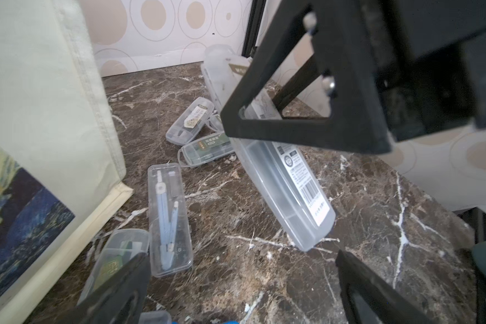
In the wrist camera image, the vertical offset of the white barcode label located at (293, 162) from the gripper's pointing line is three centimetres up.
